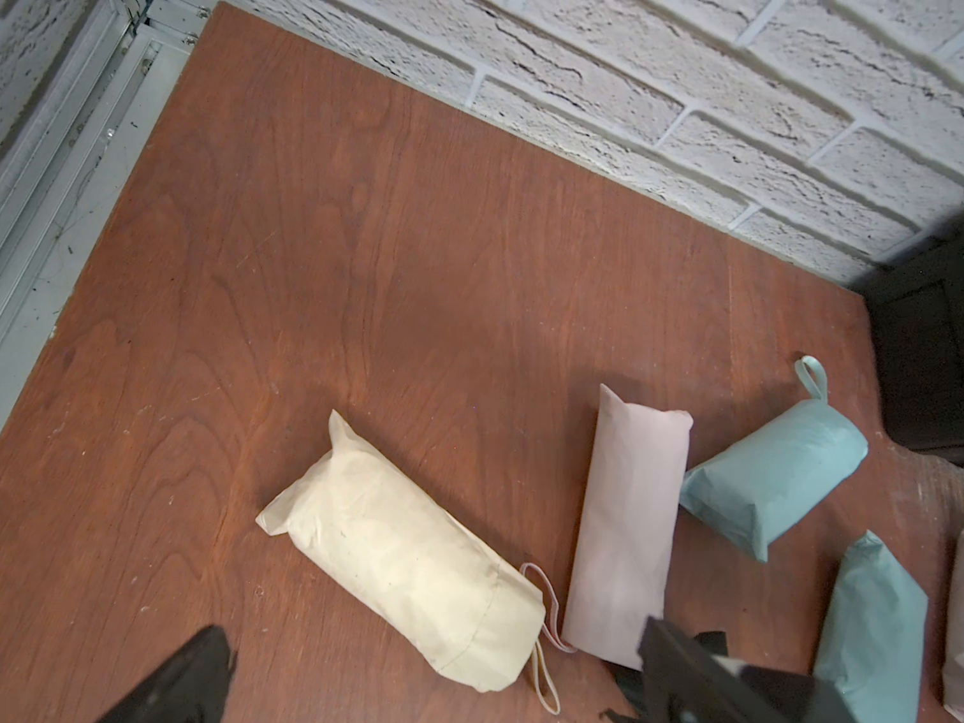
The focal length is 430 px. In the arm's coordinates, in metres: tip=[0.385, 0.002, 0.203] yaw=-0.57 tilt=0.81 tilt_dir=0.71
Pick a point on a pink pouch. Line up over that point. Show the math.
Pink pouch: at (621, 567)
Spot straight below the gripper: (359, 578)
Gap right in the image: about 0.168 m
Gap up in the image: about 0.002 m
Image right, in the arm's axes = (cos(yaw), sin(yaw)) = (cos(-0.57), sin(-0.57)) = (0.842, -0.540)
Image up, in the arm's axes = (-sin(yaw), cos(yaw)) = (0.540, 0.842)
Move = gap right * image right + gap up * image up = 0.168 * (0.842, -0.540) + 0.002 * (0.540, 0.842) = (0.143, -0.089) m
Goal = tip + move = (0.385, 0.002) + (0.143, -0.089) = (0.528, -0.087) m
Distance to move = sqrt(0.143^2 + (-0.089)^2) = 0.168 m
Already lined up (within 0.02 m)? 0.168 >= 0.02, so no
